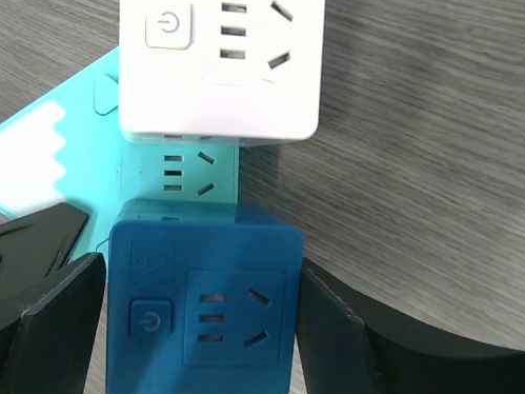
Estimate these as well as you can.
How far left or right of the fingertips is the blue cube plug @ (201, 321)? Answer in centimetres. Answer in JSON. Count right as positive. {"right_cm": 0.3}
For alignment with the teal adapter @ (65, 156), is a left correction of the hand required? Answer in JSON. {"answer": true}
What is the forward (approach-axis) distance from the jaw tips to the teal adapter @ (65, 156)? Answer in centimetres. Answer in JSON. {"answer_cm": 4.3}
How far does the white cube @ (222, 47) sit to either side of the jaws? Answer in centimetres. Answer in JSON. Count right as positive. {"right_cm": 0.8}
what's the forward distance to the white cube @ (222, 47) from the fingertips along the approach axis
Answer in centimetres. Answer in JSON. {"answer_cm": 2.6}
